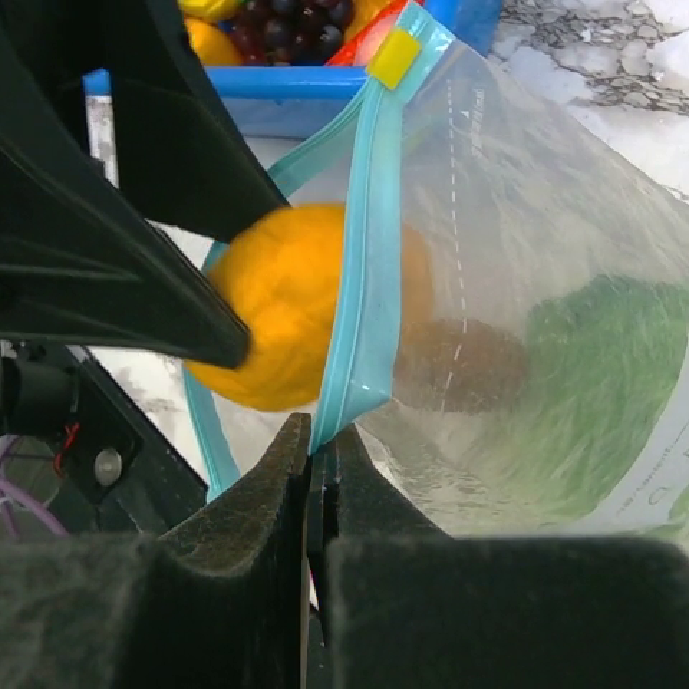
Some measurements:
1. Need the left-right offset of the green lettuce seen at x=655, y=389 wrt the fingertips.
From here, 10 centimeters to the right.
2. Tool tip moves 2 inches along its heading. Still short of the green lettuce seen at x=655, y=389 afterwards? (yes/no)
No.
